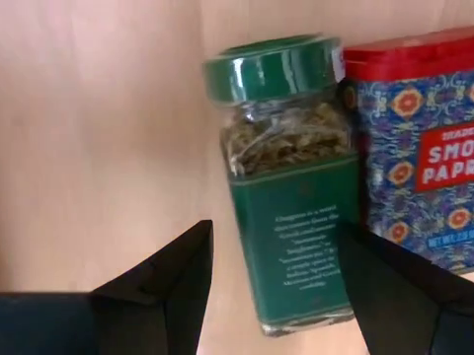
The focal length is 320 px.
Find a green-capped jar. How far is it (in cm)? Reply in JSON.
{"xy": [290, 158], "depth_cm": 10.0}
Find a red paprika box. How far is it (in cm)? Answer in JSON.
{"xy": [446, 93], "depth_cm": 9.6}
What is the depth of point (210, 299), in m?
0.179
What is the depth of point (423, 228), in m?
0.115
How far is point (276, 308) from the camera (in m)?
0.120
